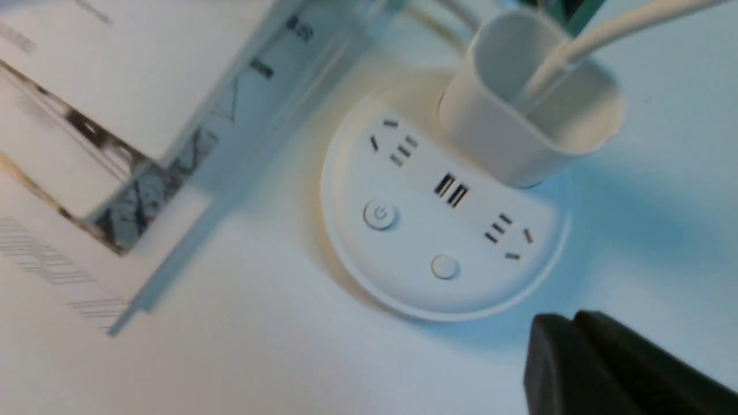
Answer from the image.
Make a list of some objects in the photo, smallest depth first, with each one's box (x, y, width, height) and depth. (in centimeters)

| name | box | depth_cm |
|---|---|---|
| stack of papers | [0, 0, 303, 254] | 23.4 |
| white desk lamp | [321, 0, 405, 321] | 26.1 |
| stack of papers | [0, 0, 375, 330] | 26.5 |

